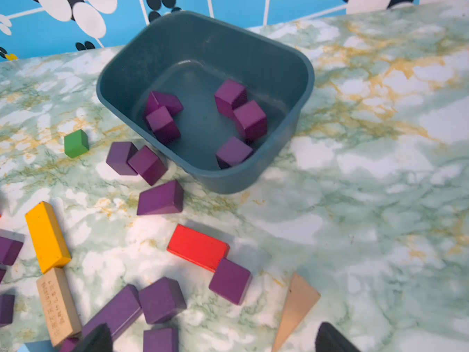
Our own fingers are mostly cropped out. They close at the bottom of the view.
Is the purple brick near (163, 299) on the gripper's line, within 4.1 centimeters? no
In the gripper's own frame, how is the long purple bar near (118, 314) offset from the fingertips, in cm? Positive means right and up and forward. -8.9, -10.6, 9.7
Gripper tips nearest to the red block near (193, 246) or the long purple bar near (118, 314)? red block
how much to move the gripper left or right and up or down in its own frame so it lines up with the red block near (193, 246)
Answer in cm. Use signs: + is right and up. -1.6, -5.5
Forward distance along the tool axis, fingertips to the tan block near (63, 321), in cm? 9.9
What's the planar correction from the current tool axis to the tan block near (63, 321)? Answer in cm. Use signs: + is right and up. -14.9, -12.0
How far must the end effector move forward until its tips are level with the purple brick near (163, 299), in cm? 8.9
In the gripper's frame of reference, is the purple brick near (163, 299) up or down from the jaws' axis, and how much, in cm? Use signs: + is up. -7.9
